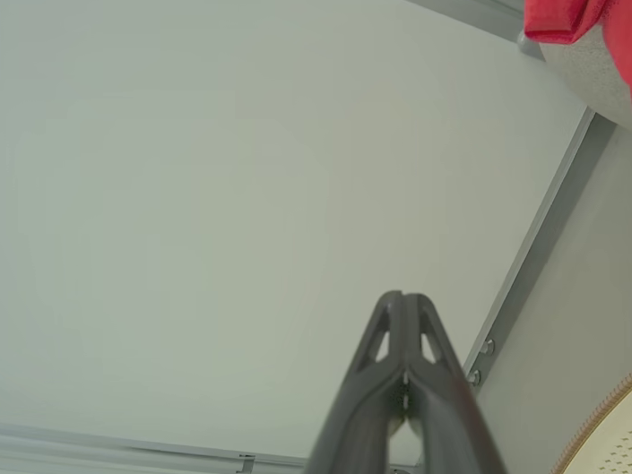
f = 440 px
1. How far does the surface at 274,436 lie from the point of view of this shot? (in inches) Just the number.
39.5
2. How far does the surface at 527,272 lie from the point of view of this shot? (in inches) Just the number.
34.3
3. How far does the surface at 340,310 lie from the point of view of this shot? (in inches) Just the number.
33.7
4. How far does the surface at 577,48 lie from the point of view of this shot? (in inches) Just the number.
12.9
